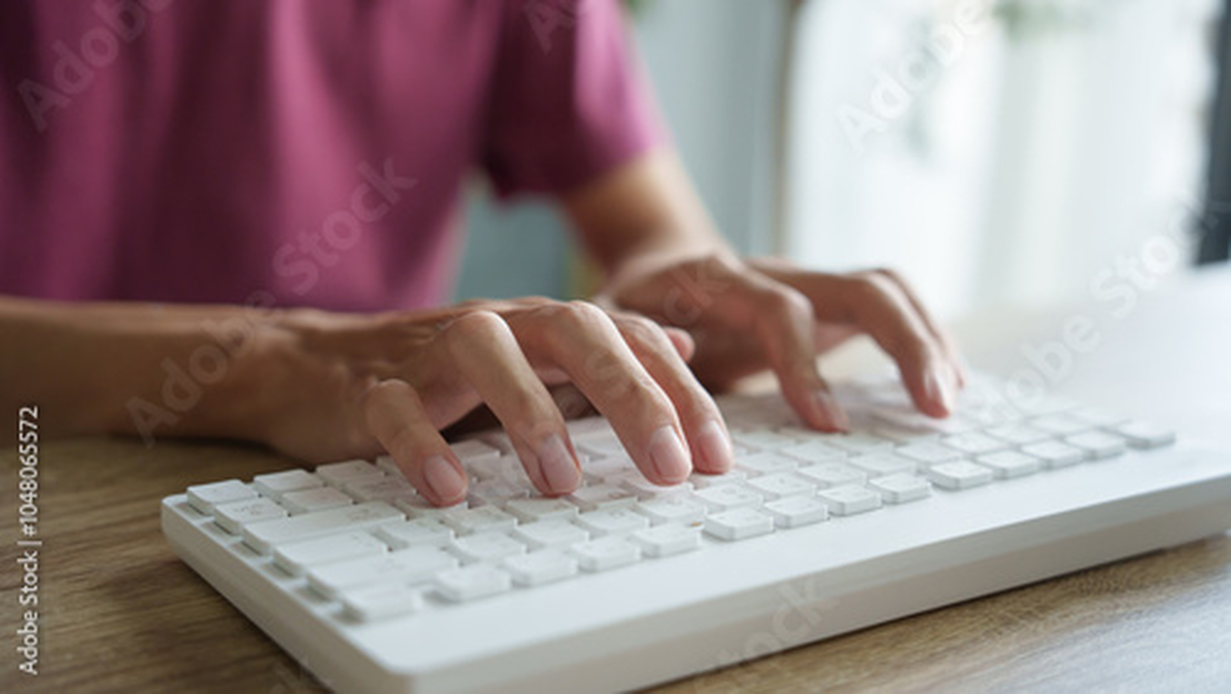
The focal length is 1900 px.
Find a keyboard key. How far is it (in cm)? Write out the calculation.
Position in the image: (318, 525)
Edge pixels: (244, 537), (404, 515)
Apparent size = √((404 − 244)² + (537 − 515)²) = 162 px
Real size ≈ 4.1 cm
Depth = focal length × real size / apparent size = 1900 × 4.1 / 162 = 48.1 cm
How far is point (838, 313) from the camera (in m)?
0.683
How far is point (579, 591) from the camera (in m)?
0.445
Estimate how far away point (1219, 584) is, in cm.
51.6
